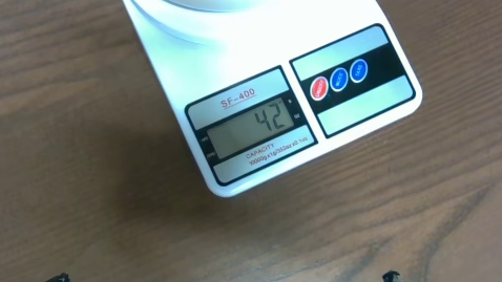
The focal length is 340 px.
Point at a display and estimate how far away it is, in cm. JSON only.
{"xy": [265, 122], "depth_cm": 21.2}
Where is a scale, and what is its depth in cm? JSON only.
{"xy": [284, 70], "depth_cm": 21.6}
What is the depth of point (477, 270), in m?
0.21
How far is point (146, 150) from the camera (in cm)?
22.7
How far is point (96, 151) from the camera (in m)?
0.23
